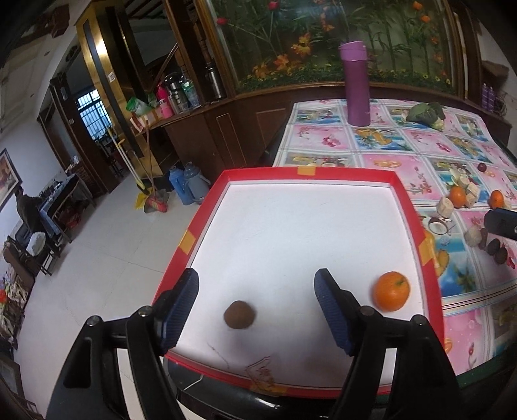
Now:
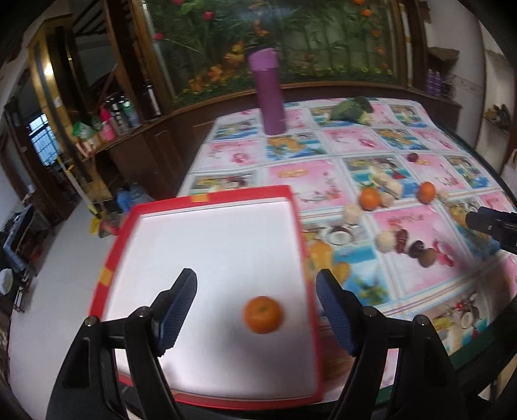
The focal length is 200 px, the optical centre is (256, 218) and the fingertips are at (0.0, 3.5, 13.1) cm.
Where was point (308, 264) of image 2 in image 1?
[424, 248]
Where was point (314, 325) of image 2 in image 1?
[436, 303]
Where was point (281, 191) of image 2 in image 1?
[388, 177]
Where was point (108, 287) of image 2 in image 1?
[189, 254]
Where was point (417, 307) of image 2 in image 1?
[494, 298]
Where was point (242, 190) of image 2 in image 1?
[351, 169]
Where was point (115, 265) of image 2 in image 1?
[200, 231]
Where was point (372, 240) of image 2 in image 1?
[462, 235]
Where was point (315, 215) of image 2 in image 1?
[415, 204]
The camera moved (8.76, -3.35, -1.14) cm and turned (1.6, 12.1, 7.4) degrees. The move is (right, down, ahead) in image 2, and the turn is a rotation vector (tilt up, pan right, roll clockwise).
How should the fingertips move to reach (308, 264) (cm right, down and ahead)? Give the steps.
In image 1: (424, 248)
Lens distortion: too large to triangulate
Estimated depth ≈ 18.8 cm
Right of the camera ≈ 5.1 cm
Down from the camera ≈ 4.6 cm
From the fingertips = (right, down, depth) - fingertips = (5.1, 4.6, 18.8) - (0.0, 3.5, 13.1) = (5.1, 1.1, 5.7) cm
Would the fingertips close on that exact spot? no
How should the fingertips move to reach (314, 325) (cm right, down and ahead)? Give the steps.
In image 1: (436, 303)
Lens distortion: too large to triangulate
Estimated depth ≈ 14.7 cm
Right of the camera ≈ 5.0 cm
Down from the camera ≈ 9.1 cm
From the fingertips = (right, down, depth) - fingertips = (5.0, 9.1, 14.7) - (0.0, 3.5, 13.1) = (5.0, 5.6, 1.6) cm
Would the fingertips close on that exact spot? no
